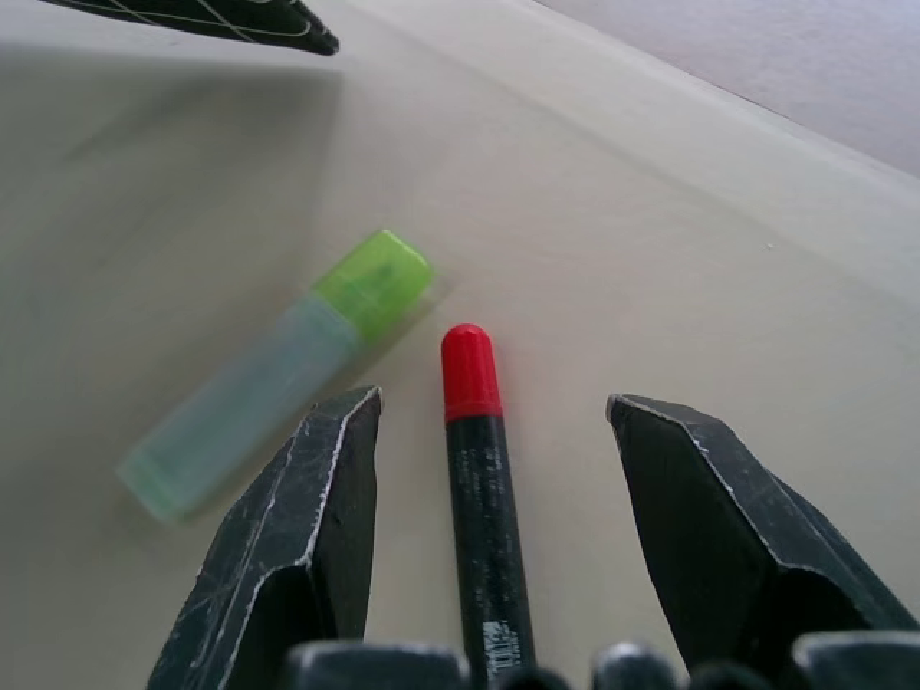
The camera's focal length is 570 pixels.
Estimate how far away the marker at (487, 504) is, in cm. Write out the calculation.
True span ≈ 1.6 cm
Edges: (451, 509), (514, 502)
Span in the image = √((514 − 451)² + (509 − 502)²) = 63 px
Distance from the camera = focal length × true span ÷ span in the image = 570 × 1.6 ÷ 63 = 14.5 cm
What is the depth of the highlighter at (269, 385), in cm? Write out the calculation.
True span ≈ 10.6 cm
Edges: (141, 501), (417, 253)
Span in the image = √((417 − 141)² + (501 − 253)²) = 371 px
Distance from the camera = focal length × true span ÷ span in the image = 570 × 10.6 ÷ 371 = 16.3 cm
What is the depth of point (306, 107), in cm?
21.0
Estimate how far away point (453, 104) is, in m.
0.210
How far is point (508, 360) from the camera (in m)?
0.168
